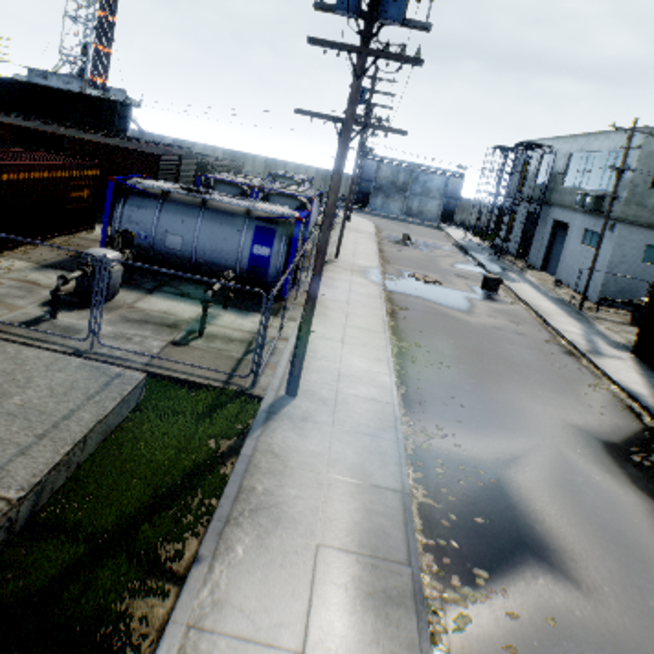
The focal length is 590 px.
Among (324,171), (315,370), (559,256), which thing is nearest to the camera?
(315,370)

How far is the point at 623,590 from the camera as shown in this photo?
9606 millimetres

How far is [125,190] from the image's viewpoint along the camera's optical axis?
20261 millimetres

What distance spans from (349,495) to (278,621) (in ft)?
9.92

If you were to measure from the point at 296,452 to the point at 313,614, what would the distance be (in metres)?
3.70

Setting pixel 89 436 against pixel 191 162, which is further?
pixel 191 162

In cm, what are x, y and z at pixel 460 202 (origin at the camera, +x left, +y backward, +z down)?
(-1515, -6604, -1437)

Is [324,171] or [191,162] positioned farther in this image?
[324,171]

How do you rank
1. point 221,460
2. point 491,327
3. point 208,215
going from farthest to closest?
point 491,327 → point 208,215 → point 221,460

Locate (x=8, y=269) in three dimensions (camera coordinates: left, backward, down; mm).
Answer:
(9666, -17539, -1815)

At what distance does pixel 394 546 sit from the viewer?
9.04m

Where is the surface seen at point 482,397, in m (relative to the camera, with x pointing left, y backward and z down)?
(-4.16, -16.25, 1.81)

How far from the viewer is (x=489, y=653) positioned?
782cm

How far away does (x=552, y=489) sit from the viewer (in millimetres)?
12173

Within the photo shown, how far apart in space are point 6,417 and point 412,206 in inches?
2404

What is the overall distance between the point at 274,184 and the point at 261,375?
814 inches

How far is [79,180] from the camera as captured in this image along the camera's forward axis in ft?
74.7

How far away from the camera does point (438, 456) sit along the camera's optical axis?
1246 cm

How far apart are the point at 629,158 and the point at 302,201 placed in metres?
18.3

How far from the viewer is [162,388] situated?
1241 centimetres

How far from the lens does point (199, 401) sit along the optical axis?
12190 millimetres

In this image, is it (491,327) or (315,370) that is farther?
(491,327)

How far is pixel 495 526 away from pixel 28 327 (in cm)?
1051
